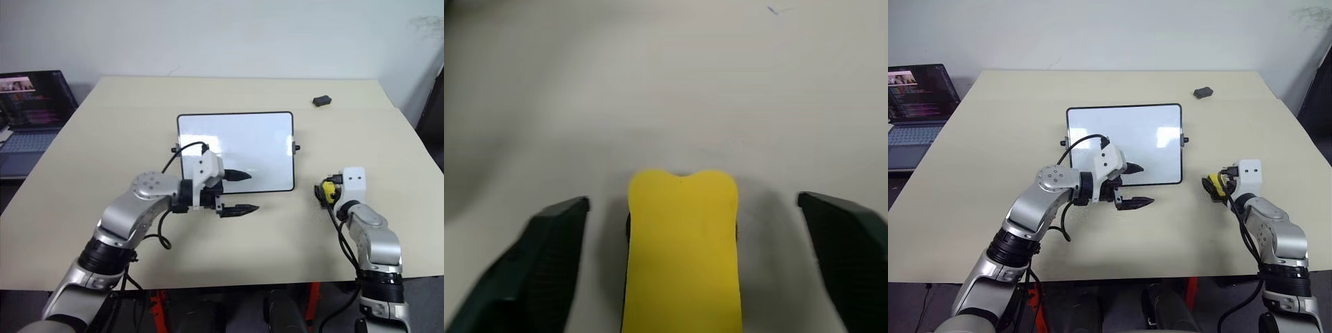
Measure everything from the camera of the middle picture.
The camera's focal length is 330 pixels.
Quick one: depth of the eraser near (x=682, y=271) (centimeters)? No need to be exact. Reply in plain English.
The camera sees the eraser near (x=682, y=271) at a depth of 9 centimeters.
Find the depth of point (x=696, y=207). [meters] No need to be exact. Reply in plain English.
Along the camera's viewing axis, point (x=696, y=207) is 0.10 meters out.
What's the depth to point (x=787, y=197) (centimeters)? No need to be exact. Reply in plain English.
The depth of point (x=787, y=197) is 11 centimeters.
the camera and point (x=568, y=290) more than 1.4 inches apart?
Yes.
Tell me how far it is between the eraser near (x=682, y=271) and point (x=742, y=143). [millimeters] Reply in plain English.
The estimated distance from point (x=742, y=143) to the eraser near (x=682, y=271) is 59 millimeters.
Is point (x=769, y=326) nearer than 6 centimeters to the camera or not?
No.
